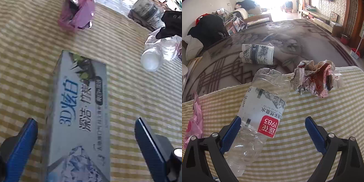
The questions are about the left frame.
how about the spot at pixel (137, 80), is it farther than 10cm from the camera
yes
Find the distance between the toothpaste box @ (78, 140) and the camera.
approx. 11.2cm
Of the spot at pixel (147, 108) and the spot at pixel (118, 121), which is a longer way from the camera?
the spot at pixel (147, 108)
Which one is more distant from the lens: the spot at pixel (35, 133) or the spot at pixel (154, 127)?
the spot at pixel (154, 127)
Taking depth into account, what's the distance between the spot at pixel (35, 133) and the toothpaste box @ (78, 140)?
approx. 3.1cm
Is it more than 24cm from the camera to the spot at pixel (45, 111)?
no
